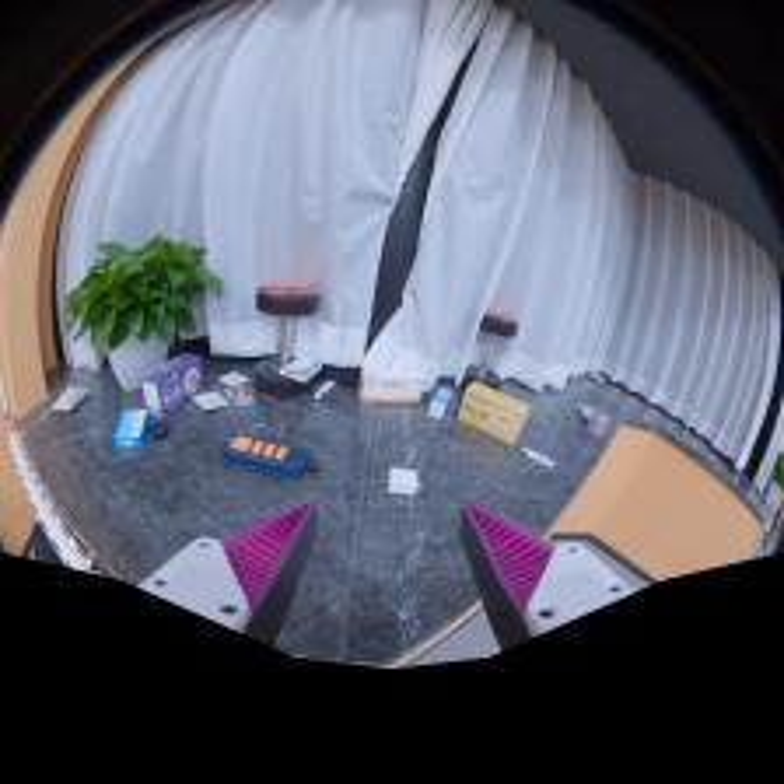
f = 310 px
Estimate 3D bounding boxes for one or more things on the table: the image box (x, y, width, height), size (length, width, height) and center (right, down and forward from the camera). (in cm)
- blue orange power strip: [220, 434, 88, 46], [16.4, 5.4, 3.5], [-23.2, 12.3, 52.0] cm

